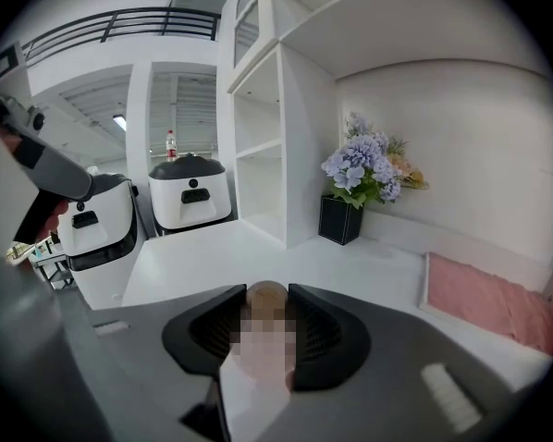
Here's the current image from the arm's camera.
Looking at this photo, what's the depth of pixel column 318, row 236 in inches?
15.6 inches
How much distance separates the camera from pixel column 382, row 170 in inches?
7.6 inches
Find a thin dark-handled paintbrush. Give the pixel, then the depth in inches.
not in frame
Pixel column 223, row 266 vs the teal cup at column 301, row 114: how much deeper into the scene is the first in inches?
teal cup not found
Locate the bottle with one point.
column 267, row 300
